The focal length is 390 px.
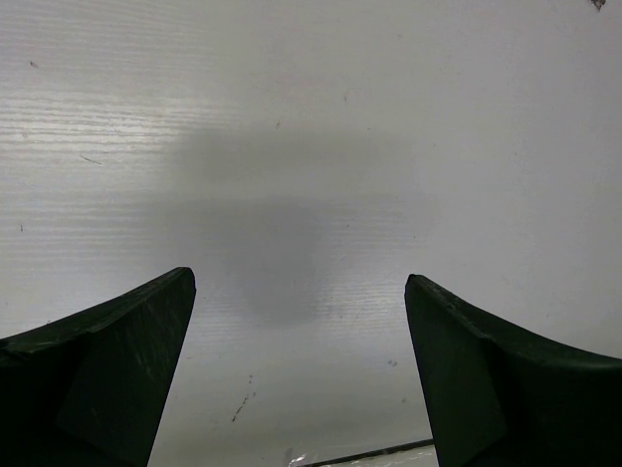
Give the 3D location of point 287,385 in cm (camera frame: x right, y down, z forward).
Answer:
(-1.8, 11.7, 29.9)

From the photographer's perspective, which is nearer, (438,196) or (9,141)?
(9,141)

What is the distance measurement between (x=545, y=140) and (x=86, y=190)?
0.347m

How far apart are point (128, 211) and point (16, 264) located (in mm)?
71

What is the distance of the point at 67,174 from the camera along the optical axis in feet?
0.749

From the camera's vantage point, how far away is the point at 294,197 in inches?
10.67

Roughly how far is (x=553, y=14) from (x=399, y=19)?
0.135m

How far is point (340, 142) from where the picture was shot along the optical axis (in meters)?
0.272

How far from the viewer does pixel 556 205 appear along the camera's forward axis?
1.117 ft

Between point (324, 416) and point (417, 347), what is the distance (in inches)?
8.46

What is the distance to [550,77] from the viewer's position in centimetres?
31.2

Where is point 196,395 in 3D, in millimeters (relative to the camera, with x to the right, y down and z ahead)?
(-82, 117, 280)

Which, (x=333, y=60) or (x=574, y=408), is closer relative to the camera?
(x=574, y=408)

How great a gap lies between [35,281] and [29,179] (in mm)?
61

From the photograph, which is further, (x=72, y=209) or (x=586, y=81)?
(x=586, y=81)

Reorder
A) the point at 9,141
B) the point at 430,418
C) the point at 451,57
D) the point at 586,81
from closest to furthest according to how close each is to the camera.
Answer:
the point at 430,418 → the point at 9,141 → the point at 451,57 → the point at 586,81

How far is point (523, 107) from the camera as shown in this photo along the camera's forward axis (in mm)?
310

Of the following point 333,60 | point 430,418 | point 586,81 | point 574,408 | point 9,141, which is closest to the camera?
point 574,408

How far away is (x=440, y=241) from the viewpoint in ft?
1.027

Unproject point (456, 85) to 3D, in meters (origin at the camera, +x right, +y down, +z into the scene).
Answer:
(0.108, -0.110, 0.289)

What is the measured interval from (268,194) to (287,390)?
15.2 centimetres

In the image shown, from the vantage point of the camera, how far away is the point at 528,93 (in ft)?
1.013

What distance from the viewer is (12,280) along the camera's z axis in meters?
0.231
